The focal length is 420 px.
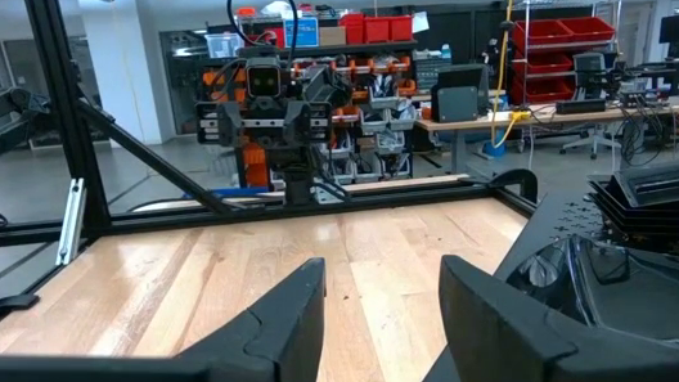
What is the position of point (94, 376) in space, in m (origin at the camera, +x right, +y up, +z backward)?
(-0.021, -0.016, -0.035)

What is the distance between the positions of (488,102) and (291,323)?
2.62 metres

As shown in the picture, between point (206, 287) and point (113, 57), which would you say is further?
point (113, 57)

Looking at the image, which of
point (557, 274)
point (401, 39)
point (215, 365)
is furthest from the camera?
point (401, 39)

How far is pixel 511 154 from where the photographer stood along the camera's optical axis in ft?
13.69

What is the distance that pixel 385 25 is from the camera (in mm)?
2208

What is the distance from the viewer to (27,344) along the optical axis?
1.412 ft

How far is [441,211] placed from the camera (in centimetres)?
74.2

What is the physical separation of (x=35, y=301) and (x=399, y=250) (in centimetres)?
48.0

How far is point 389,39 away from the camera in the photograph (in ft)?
7.30

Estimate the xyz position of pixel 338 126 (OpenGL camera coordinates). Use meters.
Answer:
(-0.004, 0.366, -2.402)

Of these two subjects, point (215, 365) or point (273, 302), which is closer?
point (215, 365)

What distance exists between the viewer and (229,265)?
1.916ft

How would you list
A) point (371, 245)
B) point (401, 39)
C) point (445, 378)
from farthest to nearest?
point (401, 39)
point (371, 245)
point (445, 378)

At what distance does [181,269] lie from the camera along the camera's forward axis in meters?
0.58

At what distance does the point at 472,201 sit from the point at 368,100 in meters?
1.59

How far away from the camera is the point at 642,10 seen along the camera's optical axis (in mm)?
4645

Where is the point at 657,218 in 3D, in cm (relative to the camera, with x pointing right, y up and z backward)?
(14.2, -1.2, -18.5)

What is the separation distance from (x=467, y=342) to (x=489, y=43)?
5030 mm

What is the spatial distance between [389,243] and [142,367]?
596mm

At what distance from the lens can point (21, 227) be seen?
30.34 inches

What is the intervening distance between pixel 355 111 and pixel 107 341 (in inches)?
80.48

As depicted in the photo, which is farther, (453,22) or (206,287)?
(453,22)
